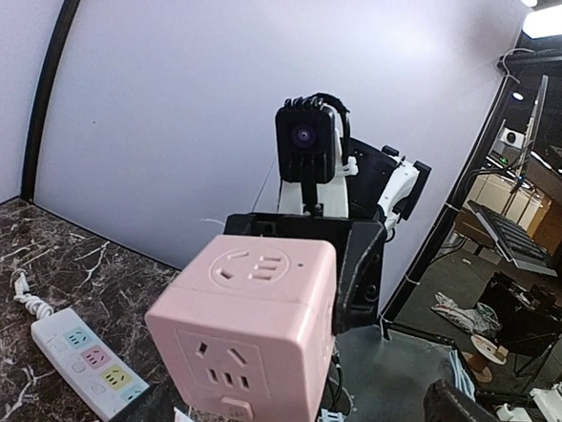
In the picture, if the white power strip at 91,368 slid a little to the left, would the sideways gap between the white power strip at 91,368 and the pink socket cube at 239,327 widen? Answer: Yes
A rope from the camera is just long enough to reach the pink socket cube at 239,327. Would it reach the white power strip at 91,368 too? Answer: No
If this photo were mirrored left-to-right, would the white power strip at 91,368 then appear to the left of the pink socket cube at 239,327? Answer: No
